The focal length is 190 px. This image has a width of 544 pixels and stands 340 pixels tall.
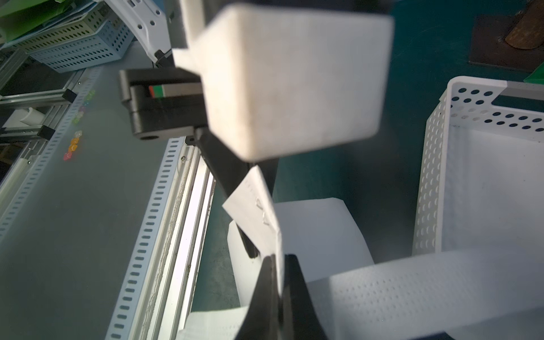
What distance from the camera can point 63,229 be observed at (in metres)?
0.402

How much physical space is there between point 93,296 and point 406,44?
0.784 metres

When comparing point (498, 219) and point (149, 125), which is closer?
point (149, 125)

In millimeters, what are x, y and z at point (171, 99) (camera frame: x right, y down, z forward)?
(-49, -28, 93)

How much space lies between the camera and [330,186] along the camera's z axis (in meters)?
0.336

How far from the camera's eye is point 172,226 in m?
0.362

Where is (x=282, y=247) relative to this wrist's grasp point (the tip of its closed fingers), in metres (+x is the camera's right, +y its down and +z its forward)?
(0.004, -0.015, -0.010)

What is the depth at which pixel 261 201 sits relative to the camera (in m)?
0.100

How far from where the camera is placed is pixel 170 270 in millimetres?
329

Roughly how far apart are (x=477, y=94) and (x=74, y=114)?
0.932 metres

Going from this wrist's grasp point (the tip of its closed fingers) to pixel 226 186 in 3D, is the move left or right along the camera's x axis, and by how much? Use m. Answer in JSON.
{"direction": "left", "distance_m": 0.029}

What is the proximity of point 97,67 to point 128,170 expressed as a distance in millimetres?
468

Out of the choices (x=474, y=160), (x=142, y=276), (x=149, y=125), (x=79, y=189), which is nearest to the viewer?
(x=149, y=125)

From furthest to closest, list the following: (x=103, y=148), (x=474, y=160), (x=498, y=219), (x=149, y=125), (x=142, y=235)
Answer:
1. (x=103, y=148)
2. (x=142, y=235)
3. (x=474, y=160)
4. (x=498, y=219)
5. (x=149, y=125)

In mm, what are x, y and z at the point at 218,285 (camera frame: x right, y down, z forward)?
(-86, 187, 309)

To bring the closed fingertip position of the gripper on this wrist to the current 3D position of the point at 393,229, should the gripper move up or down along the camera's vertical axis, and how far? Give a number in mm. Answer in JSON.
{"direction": "down", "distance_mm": 45}

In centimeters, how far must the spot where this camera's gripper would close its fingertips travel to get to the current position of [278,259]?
1.7

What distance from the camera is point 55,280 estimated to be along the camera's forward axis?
358 millimetres

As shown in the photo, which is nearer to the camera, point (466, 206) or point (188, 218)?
point (466, 206)

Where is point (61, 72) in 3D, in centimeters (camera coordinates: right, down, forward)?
(-72.5, -28.6, 65.3)

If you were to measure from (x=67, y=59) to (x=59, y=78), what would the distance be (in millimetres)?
113

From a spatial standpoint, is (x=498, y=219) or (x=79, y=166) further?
(x=79, y=166)

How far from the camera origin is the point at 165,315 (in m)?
0.301

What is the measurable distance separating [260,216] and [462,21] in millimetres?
630

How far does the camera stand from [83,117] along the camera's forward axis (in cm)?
54.7

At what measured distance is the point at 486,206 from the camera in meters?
0.274

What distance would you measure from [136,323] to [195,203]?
19.2 centimetres
